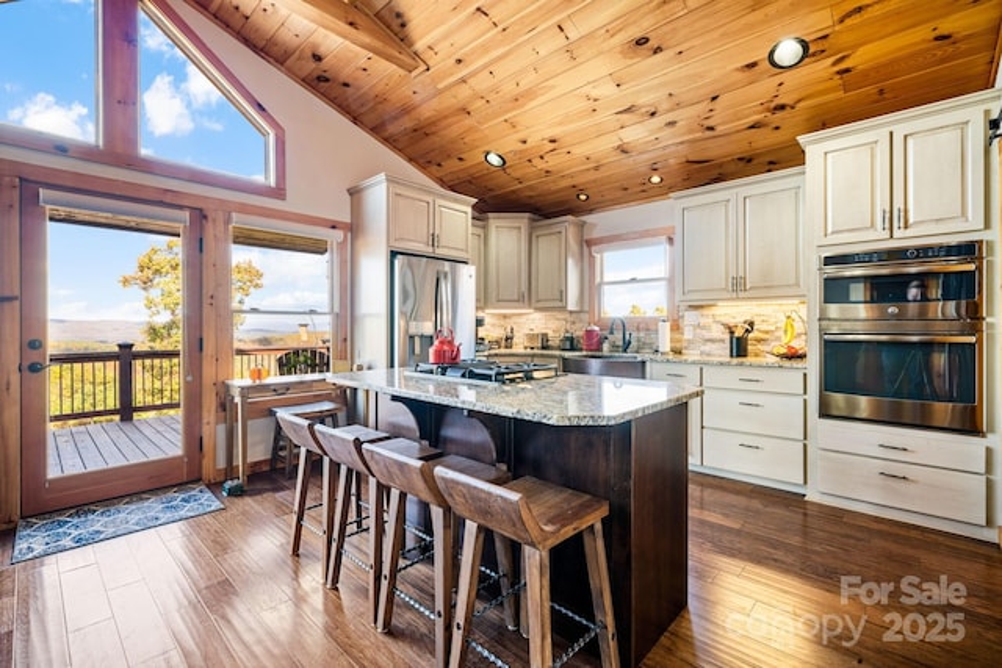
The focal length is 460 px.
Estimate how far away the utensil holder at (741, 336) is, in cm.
389.5
